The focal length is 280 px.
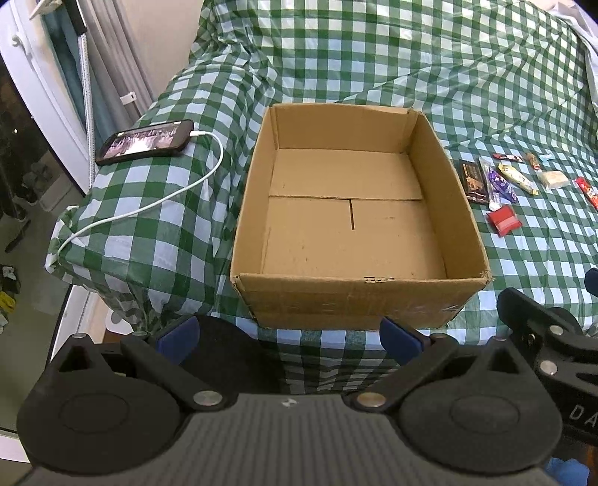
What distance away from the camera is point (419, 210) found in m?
0.417

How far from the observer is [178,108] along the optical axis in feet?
1.356

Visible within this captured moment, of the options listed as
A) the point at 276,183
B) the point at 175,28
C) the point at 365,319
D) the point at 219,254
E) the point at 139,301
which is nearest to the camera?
the point at 139,301

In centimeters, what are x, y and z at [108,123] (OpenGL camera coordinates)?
(-56.6, 39.1, -66.2)

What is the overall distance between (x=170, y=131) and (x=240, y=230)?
208 mm

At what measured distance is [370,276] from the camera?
36.5 cm

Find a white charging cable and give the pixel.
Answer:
[157,203]

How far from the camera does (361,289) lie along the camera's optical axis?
0.264m

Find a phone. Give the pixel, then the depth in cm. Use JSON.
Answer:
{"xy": [147, 142], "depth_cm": 34.6}

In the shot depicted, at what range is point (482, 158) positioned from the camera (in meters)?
0.502

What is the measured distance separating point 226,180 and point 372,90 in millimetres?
414

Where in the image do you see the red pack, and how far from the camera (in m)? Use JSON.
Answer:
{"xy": [504, 221], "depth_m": 0.407}

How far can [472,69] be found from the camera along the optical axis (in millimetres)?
492

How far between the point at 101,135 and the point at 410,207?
86.9cm

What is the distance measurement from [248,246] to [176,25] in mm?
897

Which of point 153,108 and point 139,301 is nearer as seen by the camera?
point 139,301

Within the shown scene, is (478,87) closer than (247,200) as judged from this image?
No

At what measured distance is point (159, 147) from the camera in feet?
1.104

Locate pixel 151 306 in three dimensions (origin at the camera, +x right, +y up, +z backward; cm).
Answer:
(-16.2, -6.6, -29.2)

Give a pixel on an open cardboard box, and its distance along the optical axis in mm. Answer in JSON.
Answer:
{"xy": [348, 299], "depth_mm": 281}

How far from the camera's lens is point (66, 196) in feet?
3.099
